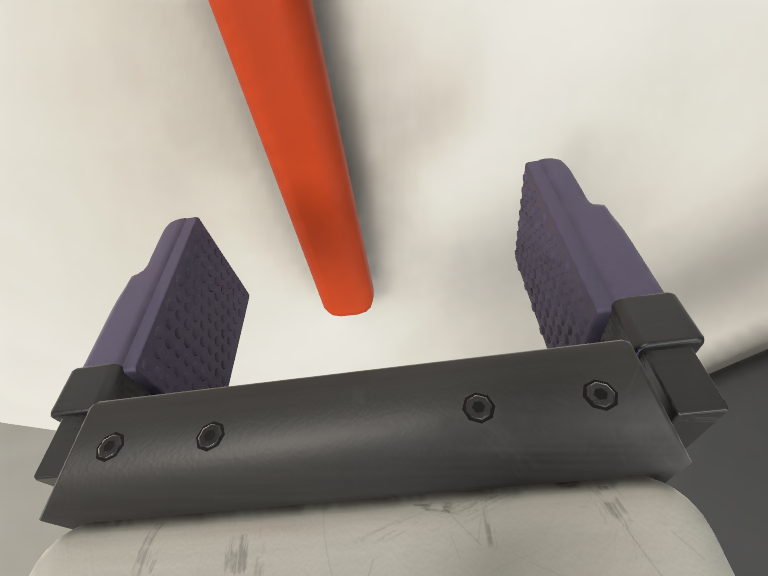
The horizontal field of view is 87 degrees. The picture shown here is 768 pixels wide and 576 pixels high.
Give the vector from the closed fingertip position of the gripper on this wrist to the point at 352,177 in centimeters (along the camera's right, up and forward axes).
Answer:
(-0.9, 3.6, 6.0)

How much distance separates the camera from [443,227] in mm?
215

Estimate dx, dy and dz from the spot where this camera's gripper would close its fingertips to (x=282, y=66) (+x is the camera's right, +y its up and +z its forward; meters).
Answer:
(-0.027, 0.054, -0.001)

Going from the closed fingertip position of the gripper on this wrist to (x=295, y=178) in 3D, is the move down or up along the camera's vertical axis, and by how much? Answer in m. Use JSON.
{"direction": "up", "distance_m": 0.027}

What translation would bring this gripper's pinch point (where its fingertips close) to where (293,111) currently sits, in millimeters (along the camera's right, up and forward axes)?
(-26, 45, 10)

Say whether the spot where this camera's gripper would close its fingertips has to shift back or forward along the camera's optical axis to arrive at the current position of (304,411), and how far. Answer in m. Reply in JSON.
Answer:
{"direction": "back", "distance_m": 0.064}

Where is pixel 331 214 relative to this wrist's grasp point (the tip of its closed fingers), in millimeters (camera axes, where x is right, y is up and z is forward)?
(-17, 15, 44)

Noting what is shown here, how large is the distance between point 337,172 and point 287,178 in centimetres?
2.0

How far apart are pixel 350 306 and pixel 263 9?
0.140m

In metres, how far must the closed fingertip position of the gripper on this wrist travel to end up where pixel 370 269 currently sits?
0.107

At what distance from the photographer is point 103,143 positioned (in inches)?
6.78

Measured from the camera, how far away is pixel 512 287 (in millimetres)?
255

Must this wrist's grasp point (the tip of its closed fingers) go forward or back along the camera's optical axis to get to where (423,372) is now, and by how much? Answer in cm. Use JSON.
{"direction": "back", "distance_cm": 6.3}

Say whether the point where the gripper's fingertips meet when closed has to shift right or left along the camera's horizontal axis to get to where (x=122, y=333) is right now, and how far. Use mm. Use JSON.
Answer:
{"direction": "left", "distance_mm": 55}

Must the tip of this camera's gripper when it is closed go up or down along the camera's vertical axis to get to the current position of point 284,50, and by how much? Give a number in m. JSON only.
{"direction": "up", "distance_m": 0.057}

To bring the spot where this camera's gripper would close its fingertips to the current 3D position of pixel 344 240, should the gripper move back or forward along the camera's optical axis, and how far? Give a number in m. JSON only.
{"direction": "forward", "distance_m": 0.057}

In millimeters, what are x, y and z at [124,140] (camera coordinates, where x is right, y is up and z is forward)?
(-110, 62, 171)

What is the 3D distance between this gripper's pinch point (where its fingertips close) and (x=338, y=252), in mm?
63

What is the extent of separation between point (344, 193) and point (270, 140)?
0.037m

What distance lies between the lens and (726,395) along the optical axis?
0.326 m
